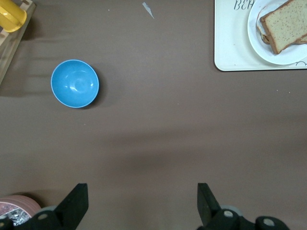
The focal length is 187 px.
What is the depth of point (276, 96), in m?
0.591
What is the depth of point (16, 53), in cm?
55.6
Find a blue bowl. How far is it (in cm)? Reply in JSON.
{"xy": [75, 83], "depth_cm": 55.7}
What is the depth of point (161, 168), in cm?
61.6
